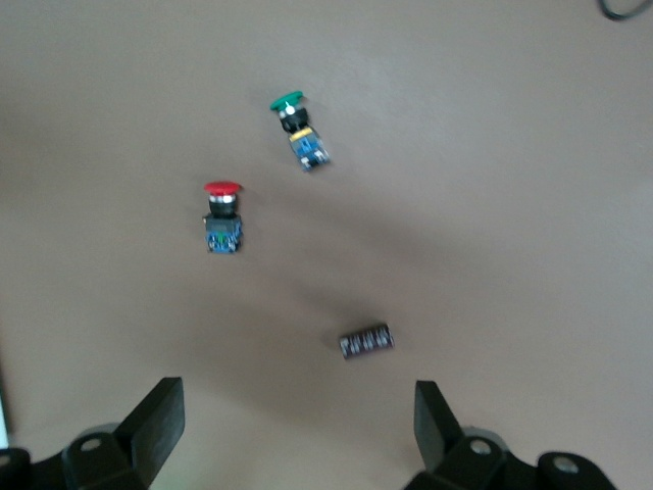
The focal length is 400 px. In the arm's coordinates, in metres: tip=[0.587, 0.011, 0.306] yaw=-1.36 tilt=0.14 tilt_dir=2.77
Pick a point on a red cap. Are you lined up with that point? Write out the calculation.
Red cap: pixel (222, 188)
Going straight down, the gripper lands at: (337, 237)
Error right in the picture ~ -0.124 m
Error up in the picture ~ 0.060 m
Picture right, in the arm's axes = (cos(yaw), sin(yaw)) = (cos(-1.36), sin(-1.36)) = (0.209, -0.978)
Picture up, in the arm's axes = (-sin(yaw), cos(yaw)) = (0.978, 0.209)
Move = error right * picture right + error up * picture up = -0.124 * (0.209, -0.978) + 0.060 * (0.978, 0.209) = (0.033, 0.134) m
New position = tip + move = (0.587, 0.011) + (0.033, 0.134) = (0.620, 0.145) m
Distance to move = sqrt(0.033**2 + 0.134**2) = 0.138 m
Lined up (within 0.02 m)? 0.138 >= 0.02, so no
